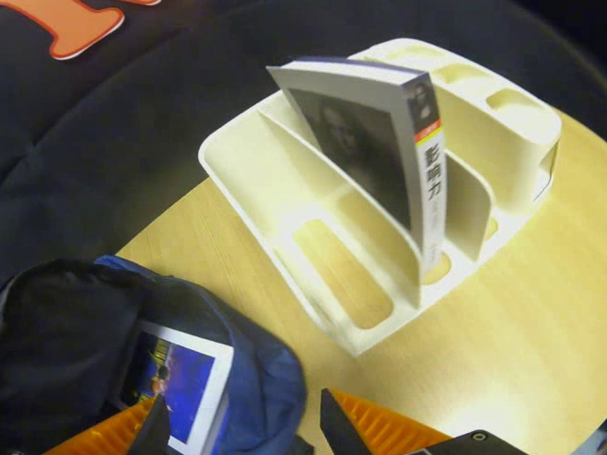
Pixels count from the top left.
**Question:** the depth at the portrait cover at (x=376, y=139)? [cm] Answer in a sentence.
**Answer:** Seen from the camera, the portrait cover at (x=376, y=139) lies at a depth of 21.1 cm.

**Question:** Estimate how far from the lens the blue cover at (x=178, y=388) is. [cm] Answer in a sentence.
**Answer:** The distance from the camera to the blue cover at (x=178, y=388) is 25.0 cm.

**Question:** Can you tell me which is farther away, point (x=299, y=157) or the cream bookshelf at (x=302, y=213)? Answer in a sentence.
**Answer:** Depth comparison of point (x=299, y=157) and the cream bookshelf at (x=302, y=213): the farther is the cream bookshelf at (x=302, y=213).

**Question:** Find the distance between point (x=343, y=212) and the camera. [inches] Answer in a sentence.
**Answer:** From where the picture was taken, point (x=343, y=212) is about 14.8 in away.

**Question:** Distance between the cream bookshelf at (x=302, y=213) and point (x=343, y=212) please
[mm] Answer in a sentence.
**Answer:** The vector from the cream bookshelf at (x=302, y=213) to point (x=343, y=212) has a length of 57 mm.

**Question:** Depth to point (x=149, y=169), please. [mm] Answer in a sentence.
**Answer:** From the lens, point (x=149, y=169) is about 477 mm away.

